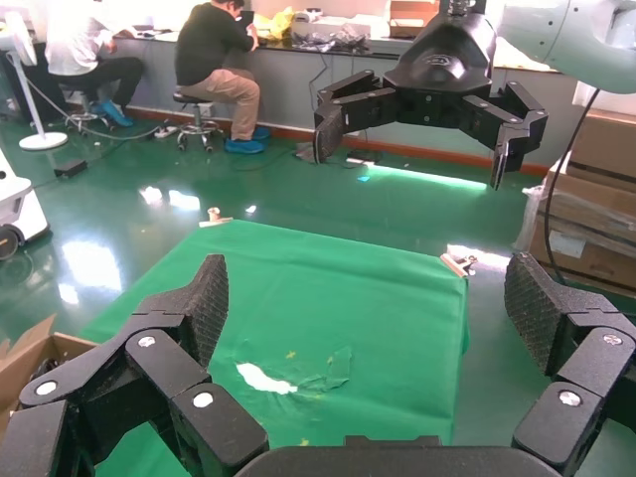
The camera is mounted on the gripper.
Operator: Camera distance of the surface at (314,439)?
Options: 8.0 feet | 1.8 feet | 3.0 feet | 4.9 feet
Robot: 1.8 feet
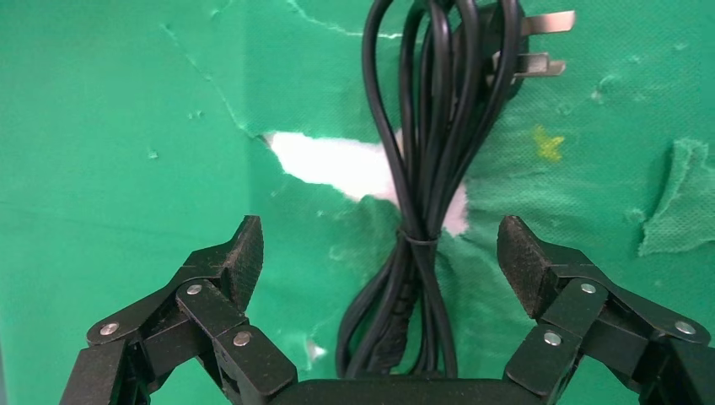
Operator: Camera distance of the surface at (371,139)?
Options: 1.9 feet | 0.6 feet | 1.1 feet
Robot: 0.6 feet
